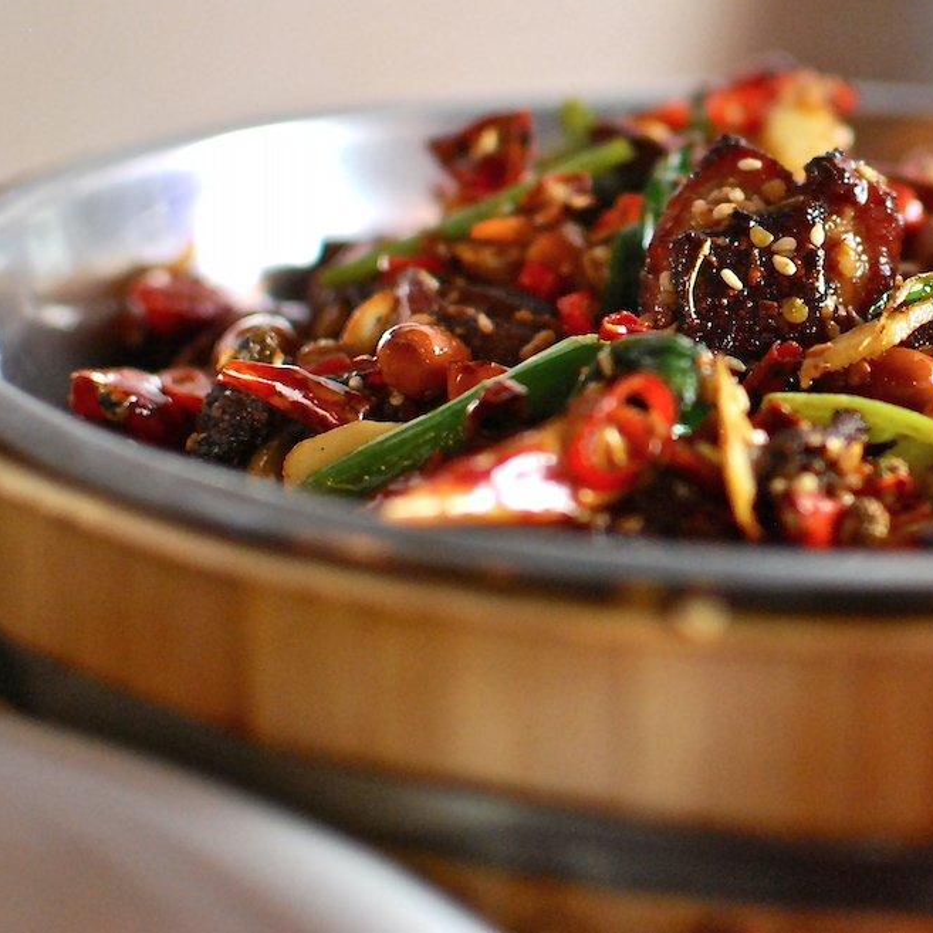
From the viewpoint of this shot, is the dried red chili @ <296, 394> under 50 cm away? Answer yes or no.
Yes.
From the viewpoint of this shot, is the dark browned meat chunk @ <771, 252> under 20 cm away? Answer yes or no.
No.
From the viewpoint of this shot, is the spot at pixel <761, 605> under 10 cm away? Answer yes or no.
No.
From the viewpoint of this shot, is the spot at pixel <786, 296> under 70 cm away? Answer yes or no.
Yes.
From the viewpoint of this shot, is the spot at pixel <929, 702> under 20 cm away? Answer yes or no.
No.
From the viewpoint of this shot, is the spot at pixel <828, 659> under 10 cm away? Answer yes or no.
No.
